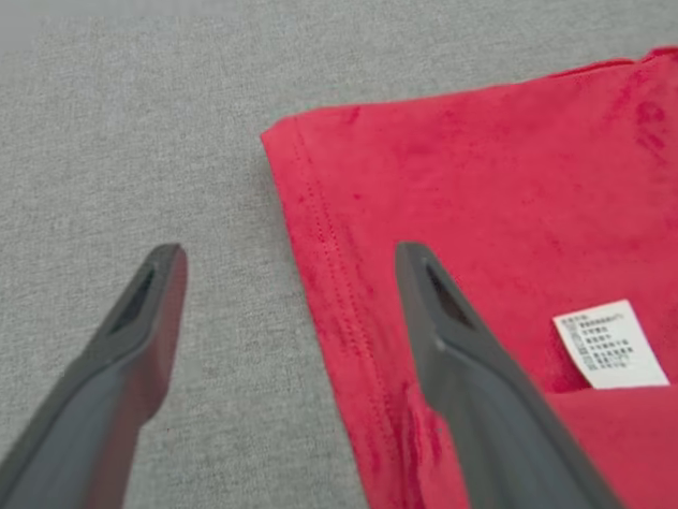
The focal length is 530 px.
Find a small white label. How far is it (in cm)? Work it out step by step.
Location: (602, 332)
Edges: (578, 367), (644, 334)
Apparent size = √((644 - 578)² + (367 - 334)²) = 74 px
Real size ≈ 2.5 cm
Depth = focal length × real size / apparent size = 530 × 2.5 / 74 = 17.9 cm
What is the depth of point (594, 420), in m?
0.15
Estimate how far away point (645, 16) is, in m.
0.27
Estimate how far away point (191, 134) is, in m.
0.25
